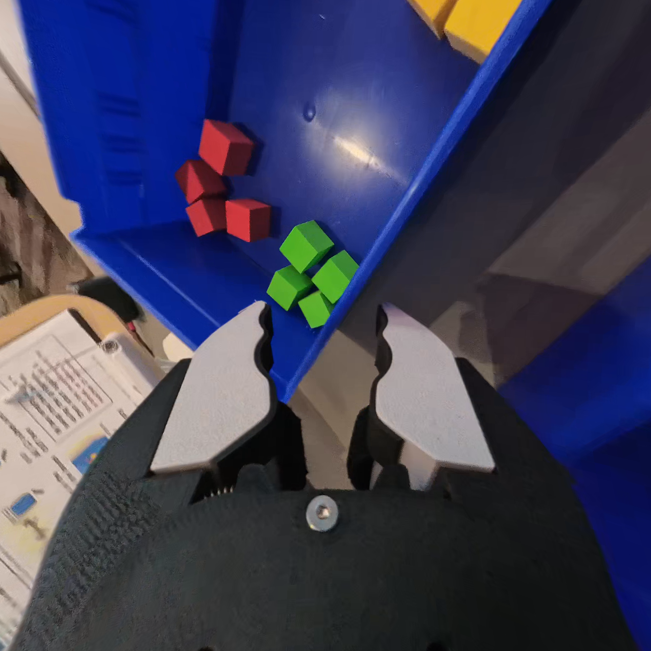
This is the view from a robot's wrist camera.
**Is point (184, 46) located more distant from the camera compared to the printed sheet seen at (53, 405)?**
no

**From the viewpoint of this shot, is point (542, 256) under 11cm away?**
no

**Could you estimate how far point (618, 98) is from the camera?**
approximately 11.7cm

